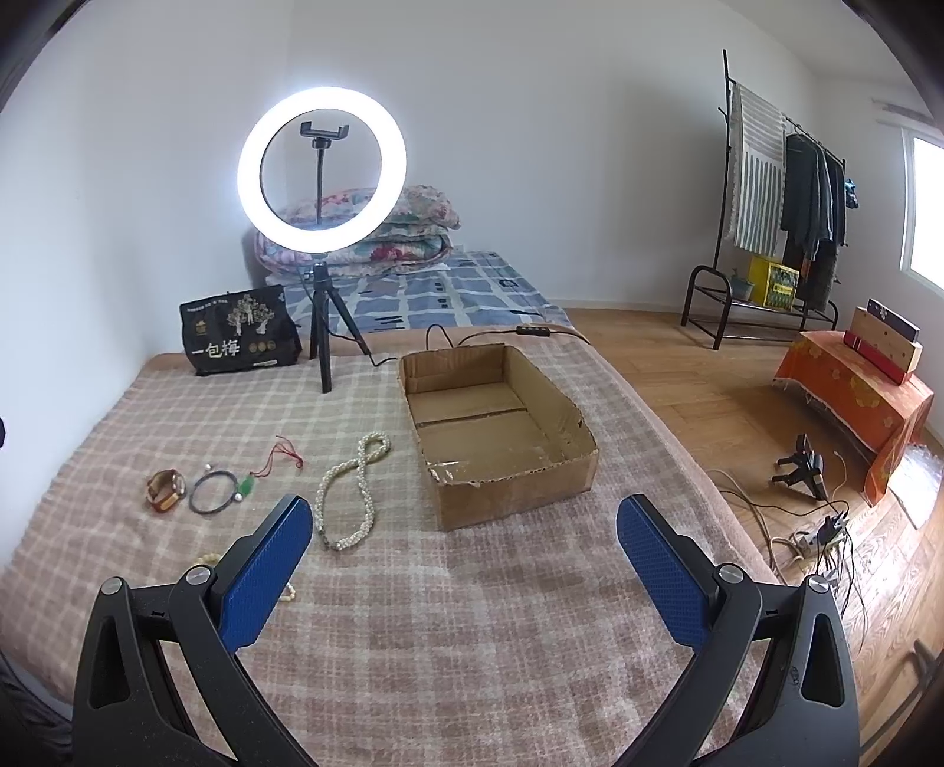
[request] I'd like the distance from the camera to the black snack bag at (234, 331). Report lengths in centimeters. Reply in plain English.
[reply] It's roughly 56.7 centimetres from the lens.
[request] Where along the depth axis is the cardboard box at (506, 446), counting from the camera in centimeters? Reply in plain English.
[reply] The cardboard box at (506, 446) sits about 42.8 centimetres away.
[request] How wide is the cardboard box at (506, 446), so I know how far to open the claw in centimeters? Reply in plain English.
[reply] It measures about 18.7 centimetres.
